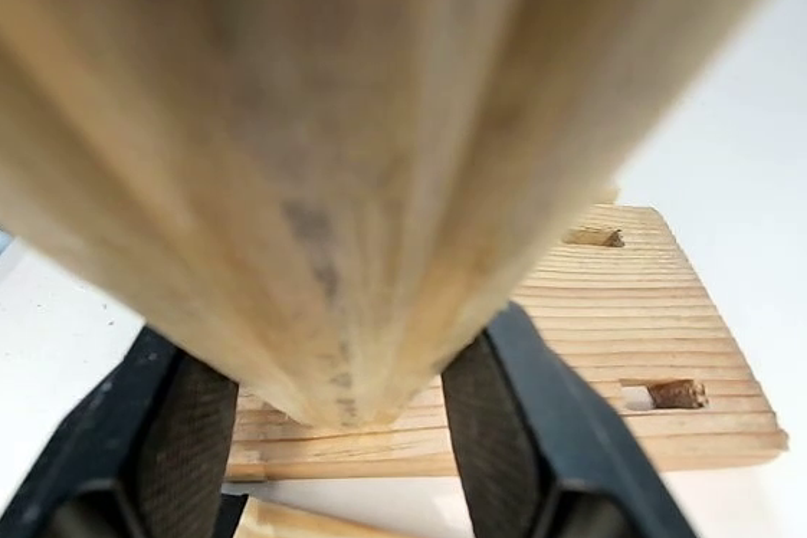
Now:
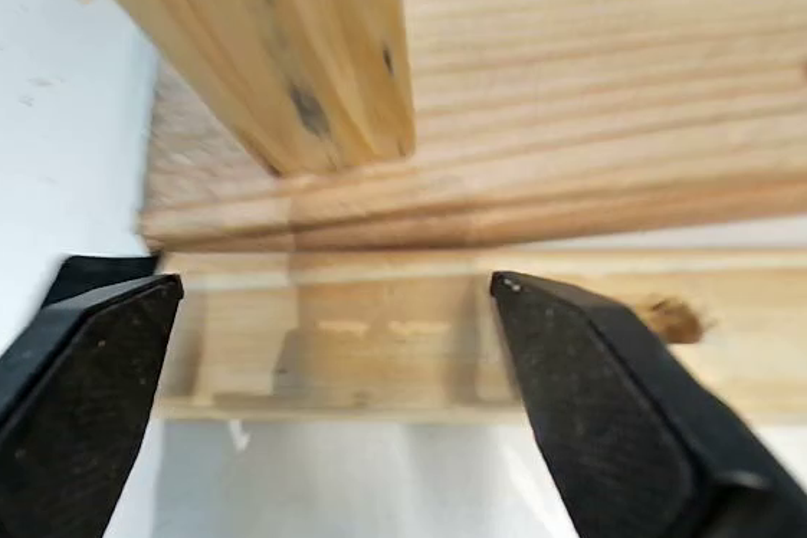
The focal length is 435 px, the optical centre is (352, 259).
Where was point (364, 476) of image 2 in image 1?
out of view
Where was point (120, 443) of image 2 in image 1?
on the gripper
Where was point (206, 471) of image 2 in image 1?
out of view
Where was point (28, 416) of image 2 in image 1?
on the gripper
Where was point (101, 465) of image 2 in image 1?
on the gripper
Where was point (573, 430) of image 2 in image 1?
on the gripper
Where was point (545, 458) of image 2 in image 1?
on the gripper
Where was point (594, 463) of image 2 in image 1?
on the gripper
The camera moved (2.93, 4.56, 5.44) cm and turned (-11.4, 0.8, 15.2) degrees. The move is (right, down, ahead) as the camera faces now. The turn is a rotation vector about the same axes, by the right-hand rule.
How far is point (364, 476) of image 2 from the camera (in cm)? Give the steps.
In image 1: out of view, so can't triangulate
Depth by eye ≈ 10.5 cm
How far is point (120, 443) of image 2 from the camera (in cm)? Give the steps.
In image 1: it moves with the camera, so can't triangulate
Depth by eye ≈ 7.5 cm
